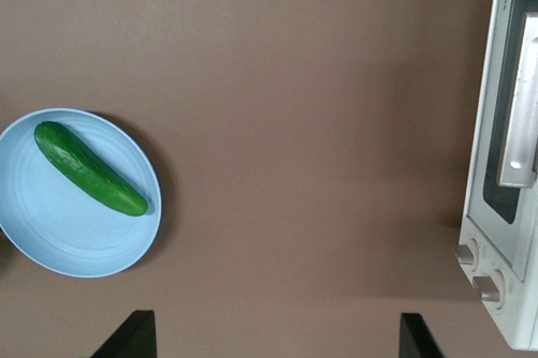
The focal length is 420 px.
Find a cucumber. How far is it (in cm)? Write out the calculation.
Location: (62, 148)
Edges: (38, 126), (136, 215)
Span in pixels = √((136 - 38)² + (215 - 126)²) = 132 px
Real span ≈ 15.9 cm
Distance = focal length × real span / span in pixels = 420 × 15.9 / 132 = 50.6 cm
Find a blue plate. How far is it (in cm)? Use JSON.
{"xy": [67, 232], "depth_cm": 56.4}
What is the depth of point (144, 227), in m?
0.552
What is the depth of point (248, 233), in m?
0.560
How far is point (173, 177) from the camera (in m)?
0.545
